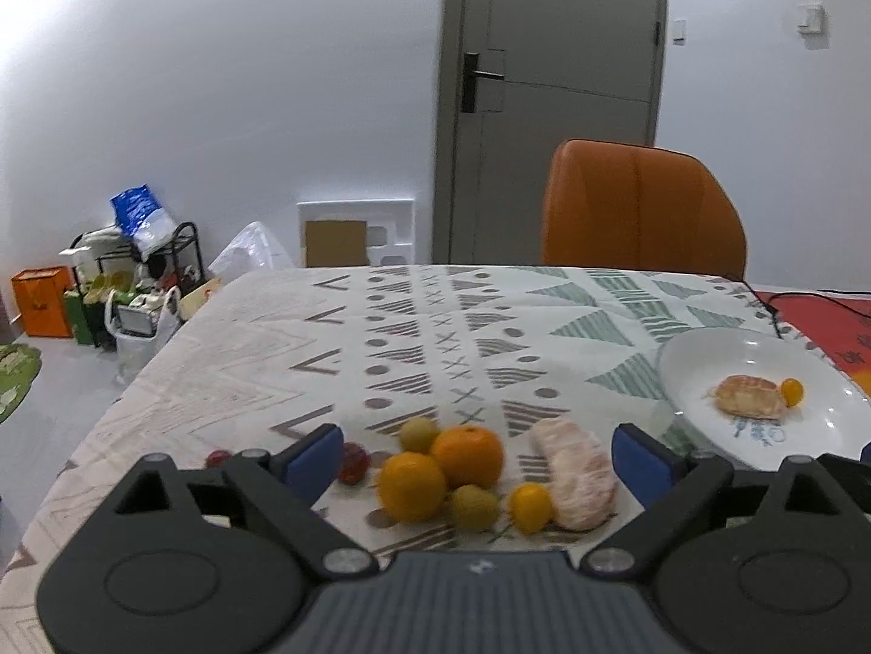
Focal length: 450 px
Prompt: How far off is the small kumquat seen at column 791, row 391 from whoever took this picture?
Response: Approximately 316 millimeters

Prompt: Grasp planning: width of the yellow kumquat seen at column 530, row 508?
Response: Approximately 23 millimeters

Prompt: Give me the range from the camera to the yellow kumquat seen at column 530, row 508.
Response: Approximately 226 millimeters

